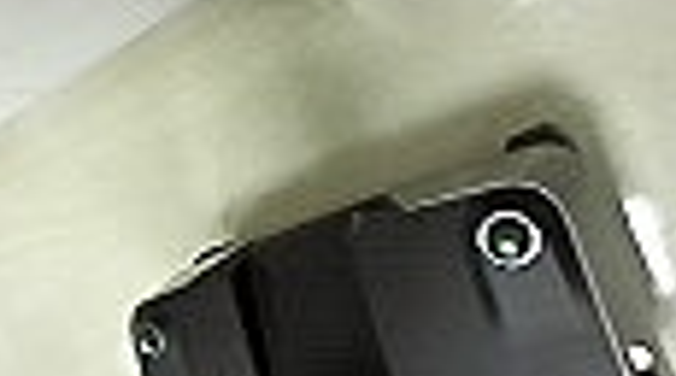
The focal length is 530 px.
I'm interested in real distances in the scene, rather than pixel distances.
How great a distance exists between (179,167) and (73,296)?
20.30 inches

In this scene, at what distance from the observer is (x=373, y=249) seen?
1.939 ft

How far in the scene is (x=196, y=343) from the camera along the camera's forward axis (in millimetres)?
745

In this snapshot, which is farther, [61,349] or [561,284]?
[61,349]

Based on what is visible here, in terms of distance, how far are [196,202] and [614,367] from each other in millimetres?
800

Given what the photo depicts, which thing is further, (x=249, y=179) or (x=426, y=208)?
(x=249, y=179)

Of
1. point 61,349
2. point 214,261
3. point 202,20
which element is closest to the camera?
point 214,261

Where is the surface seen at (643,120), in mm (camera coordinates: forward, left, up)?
(692, -395, 88)

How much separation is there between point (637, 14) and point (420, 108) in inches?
12.10

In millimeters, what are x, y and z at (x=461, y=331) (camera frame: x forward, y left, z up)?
(548, -126, -148)

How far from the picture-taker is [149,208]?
44.56 inches

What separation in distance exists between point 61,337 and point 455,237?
1.22 metres

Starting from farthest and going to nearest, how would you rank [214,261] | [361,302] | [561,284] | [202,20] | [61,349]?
[61,349]
[202,20]
[214,261]
[361,302]
[561,284]

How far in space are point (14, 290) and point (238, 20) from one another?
1.03m

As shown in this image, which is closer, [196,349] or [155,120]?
[196,349]

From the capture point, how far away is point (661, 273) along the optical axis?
2.331 ft

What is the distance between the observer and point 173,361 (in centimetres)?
76.9

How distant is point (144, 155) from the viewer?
111.2 centimetres

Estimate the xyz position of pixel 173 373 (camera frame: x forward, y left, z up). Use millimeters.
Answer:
(771, 240, -270)

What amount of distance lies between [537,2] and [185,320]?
0.66 meters

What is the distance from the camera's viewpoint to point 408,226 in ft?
1.86

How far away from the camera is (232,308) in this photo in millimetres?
708

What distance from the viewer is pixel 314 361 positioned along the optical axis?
0.68 metres
